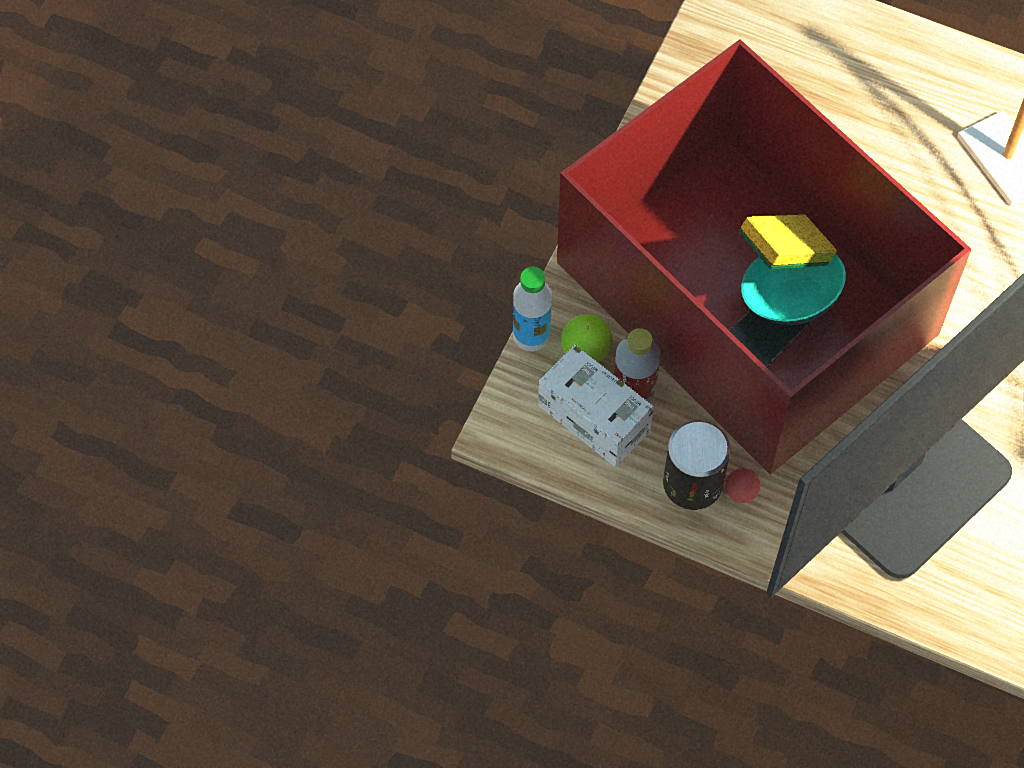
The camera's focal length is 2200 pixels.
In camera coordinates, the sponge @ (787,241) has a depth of 274 cm.
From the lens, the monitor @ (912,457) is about 259 cm away.
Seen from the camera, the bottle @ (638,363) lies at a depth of 268 cm.
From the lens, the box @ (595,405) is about 269 cm away.
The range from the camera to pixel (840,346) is 280 cm.
